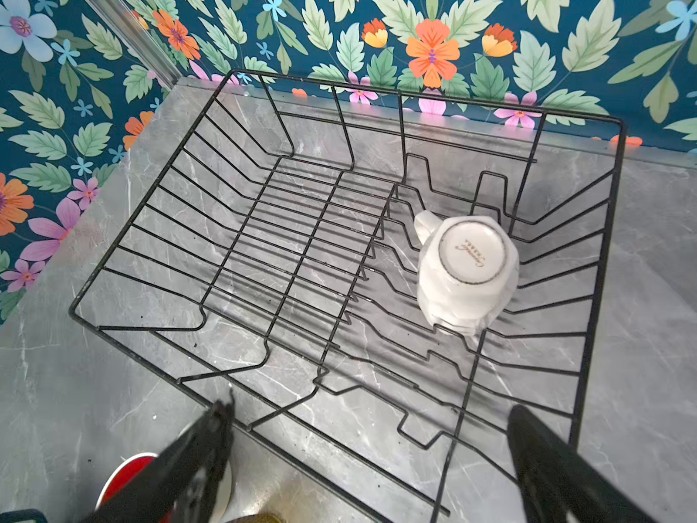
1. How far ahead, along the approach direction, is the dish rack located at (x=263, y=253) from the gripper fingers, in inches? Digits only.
12.2
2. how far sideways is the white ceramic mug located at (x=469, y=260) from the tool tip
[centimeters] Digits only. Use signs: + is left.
-7.5
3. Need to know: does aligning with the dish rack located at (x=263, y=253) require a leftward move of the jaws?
Yes.
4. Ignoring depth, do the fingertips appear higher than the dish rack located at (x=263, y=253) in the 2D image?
No.
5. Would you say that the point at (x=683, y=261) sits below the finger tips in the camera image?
No.
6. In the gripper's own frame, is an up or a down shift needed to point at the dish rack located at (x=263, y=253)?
down
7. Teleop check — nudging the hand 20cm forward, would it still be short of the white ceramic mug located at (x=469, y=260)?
No.
